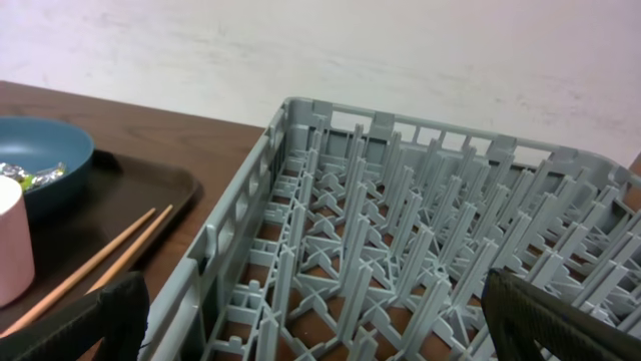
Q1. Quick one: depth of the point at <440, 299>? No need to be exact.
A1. About 22 cm.

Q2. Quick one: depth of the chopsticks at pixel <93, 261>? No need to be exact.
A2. About 29 cm.

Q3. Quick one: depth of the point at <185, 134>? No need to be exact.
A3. About 54 cm.

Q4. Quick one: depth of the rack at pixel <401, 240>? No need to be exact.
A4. About 34 cm.

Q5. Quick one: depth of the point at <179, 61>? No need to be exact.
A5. About 57 cm.

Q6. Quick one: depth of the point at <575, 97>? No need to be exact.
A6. About 54 cm.

